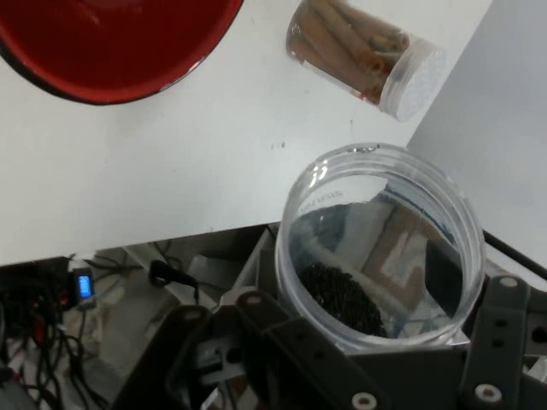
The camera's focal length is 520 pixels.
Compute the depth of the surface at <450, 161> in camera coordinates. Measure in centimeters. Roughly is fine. 118
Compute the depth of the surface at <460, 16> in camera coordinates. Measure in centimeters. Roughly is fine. 73
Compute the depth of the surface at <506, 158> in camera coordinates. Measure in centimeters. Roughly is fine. 110
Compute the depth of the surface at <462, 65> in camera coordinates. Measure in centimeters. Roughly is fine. 109
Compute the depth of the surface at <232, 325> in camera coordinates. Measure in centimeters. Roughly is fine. 14
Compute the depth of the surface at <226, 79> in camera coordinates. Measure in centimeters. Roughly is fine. 41
